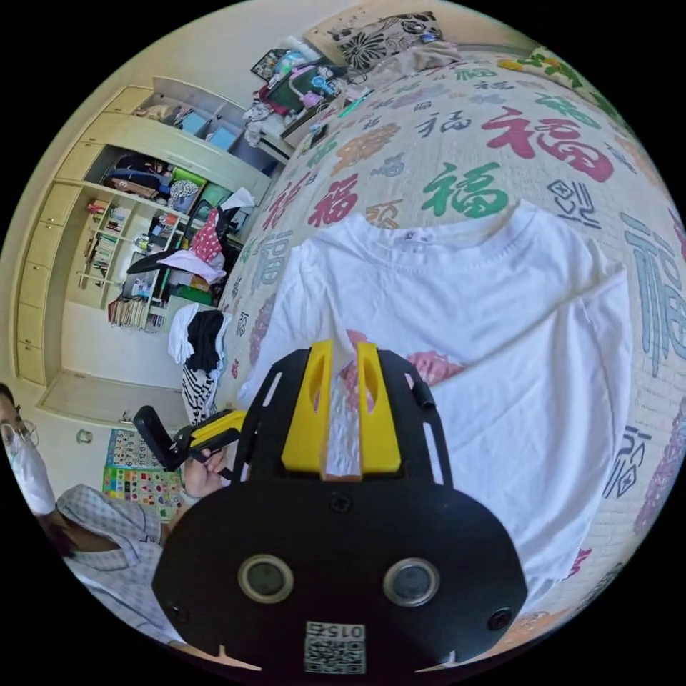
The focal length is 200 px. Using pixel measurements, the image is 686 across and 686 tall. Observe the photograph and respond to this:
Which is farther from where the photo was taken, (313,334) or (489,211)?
(313,334)

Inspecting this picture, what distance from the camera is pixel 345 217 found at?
275 mm

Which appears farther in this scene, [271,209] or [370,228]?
[271,209]

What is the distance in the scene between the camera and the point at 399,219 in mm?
207

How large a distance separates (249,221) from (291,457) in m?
2.37

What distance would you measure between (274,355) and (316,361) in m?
0.25

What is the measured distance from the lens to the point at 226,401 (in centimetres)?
45.3

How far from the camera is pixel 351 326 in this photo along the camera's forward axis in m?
0.23

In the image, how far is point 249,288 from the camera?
0.47m

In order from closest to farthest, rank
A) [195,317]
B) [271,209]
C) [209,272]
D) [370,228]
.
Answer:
[370,228] → [195,317] → [271,209] → [209,272]

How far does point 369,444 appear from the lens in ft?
0.21

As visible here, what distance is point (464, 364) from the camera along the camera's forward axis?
14.3 cm

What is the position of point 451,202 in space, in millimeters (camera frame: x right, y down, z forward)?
(116, -156, 164)

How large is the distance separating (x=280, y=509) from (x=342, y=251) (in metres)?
0.28

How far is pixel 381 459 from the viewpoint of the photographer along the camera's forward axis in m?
0.06

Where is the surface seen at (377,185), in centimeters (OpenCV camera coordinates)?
(5.0, -24.5, 24.2)

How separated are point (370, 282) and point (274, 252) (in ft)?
1.00

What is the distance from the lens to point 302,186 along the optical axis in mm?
417

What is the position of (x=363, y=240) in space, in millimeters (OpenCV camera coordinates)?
(25, -139, 238)

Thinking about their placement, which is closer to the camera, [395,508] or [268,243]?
[395,508]

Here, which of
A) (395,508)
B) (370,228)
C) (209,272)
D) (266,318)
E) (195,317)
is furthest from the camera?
(209,272)

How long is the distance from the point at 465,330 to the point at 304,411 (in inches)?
5.51

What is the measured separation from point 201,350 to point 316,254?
40.7cm
